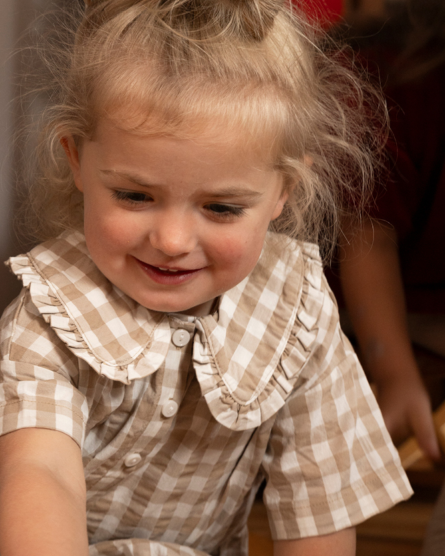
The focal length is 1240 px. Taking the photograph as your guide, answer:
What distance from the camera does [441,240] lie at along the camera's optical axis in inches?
54.7

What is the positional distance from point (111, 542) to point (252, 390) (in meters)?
0.16

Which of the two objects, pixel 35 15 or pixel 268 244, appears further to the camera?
pixel 35 15

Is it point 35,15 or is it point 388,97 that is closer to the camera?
point 388,97

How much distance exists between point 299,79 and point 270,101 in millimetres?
39

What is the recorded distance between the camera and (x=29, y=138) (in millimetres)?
1254

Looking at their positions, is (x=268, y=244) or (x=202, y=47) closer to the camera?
(x=202, y=47)

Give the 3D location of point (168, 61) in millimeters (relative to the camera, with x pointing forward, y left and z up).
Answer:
(750, 33, 132)

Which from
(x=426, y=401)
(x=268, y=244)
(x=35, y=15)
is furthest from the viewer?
(x=35, y=15)

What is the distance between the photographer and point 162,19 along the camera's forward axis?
0.76 meters

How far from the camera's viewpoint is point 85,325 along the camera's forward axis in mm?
790

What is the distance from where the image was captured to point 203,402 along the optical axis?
0.85 meters

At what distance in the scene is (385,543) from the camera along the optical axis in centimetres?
148

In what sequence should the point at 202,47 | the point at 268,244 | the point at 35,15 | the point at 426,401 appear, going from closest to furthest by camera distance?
the point at 202,47 → the point at 268,244 → the point at 426,401 → the point at 35,15

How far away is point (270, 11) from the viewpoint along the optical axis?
31.1 inches

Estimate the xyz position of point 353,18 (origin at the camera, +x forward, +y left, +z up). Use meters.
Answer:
(1.58, -0.17, 0.33)

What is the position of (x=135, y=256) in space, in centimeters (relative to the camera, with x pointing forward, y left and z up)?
(78, 5, 1)

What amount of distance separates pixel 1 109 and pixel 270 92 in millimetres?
1409

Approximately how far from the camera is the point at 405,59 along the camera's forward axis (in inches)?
53.6

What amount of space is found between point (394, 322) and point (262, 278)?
39 centimetres

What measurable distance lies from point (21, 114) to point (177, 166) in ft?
4.26

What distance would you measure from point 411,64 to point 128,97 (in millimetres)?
671

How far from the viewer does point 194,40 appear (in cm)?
76
